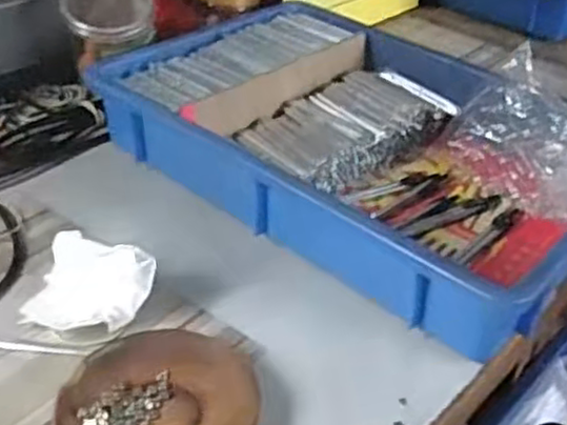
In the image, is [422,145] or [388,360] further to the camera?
[422,145]

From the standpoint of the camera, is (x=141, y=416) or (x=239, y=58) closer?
(x=141, y=416)

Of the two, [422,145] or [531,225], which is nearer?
[531,225]

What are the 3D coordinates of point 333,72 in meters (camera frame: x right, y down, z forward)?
(0.052, -0.142, 0.735)

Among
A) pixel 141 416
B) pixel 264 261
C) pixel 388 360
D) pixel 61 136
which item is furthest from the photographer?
pixel 61 136

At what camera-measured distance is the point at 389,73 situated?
2.472ft

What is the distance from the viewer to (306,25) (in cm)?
77.4

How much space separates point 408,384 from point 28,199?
14.24 inches

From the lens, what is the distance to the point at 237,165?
56.3 cm

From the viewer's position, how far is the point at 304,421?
1.483 feet

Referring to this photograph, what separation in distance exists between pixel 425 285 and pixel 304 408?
111 mm

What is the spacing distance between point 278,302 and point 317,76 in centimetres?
28.0

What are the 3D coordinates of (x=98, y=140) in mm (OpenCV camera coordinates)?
(-178, -70, 714)

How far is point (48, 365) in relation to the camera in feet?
1.568

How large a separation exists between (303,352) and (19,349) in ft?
0.610

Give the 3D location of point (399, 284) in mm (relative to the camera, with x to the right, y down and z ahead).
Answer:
(79, 49, 493)

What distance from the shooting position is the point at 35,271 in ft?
1.808

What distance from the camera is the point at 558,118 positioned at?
0.623 m

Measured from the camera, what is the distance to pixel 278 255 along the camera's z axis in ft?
1.853

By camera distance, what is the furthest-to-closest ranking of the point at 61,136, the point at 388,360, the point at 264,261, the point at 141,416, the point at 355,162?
the point at 61,136, the point at 355,162, the point at 264,261, the point at 388,360, the point at 141,416

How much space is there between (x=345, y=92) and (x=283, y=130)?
0.292ft

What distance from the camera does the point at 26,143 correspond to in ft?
2.289

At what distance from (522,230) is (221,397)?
30.0cm
